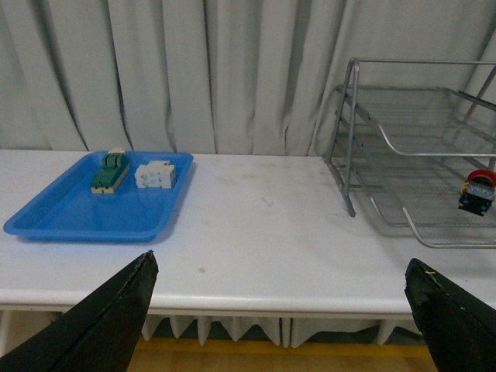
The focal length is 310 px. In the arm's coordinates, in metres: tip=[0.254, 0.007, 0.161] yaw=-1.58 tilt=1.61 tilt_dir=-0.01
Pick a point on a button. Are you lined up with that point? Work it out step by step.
Button: pixel (476, 192)
Going straight down, the gripper lands: below the image
Gap right in the image ~ 0.312 m
Gap up in the image ~ 0.296 m
Image right, in the arm's axes = (cos(yaw), sin(yaw)) = (cos(-1.58), sin(-1.58)) = (-0.009, -1.000)
Image up, in the arm's axes = (-sin(yaw), cos(yaw)) = (1.000, -0.009)
Move = gap right * image right + gap up * image up = 0.312 * (-0.009, -1.000) + 0.296 * (1.000, -0.009) = (0.293, -0.315) m
Target = tip + move = (0.254, 0.007) + (0.293, -0.315) = (0.547, -0.308) m
Length of the move = sqrt(0.293**2 + (-0.315)**2) = 0.430 m
Lined up (within 0.02 m)? 0.430 >= 0.02, so no
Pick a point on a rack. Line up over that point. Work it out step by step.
Rack: pixel (388, 140)
Going straight down, the gripper lands: below the image
Gap right in the image ~ 0.204 m
Gap up in the image ~ 0.361 m
Image right, in the arm's axes = (cos(yaw), sin(yaw)) = (cos(-1.58), sin(-1.58)) = (-0.009, -1.000)
Image up, in the arm's axes = (-sin(yaw), cos(yaw)) = (1.000, -0.009)
Move = gap right * image right + gap up * image up = 0.204 * (-0.009, -1.000) + 0.361 * (1.000, -0.009) = (0.359, -0.207) m
Target = tip + move = (0.254, 0.007) + (0.359, -0.207) = (0.613, -0.200) m
Length of the move = sqrt(0.359**2 + (-0.207)**2) = 0.414 m
Lined up to begin with (within 0.02 m)? 0.414 >= 0.02, so no
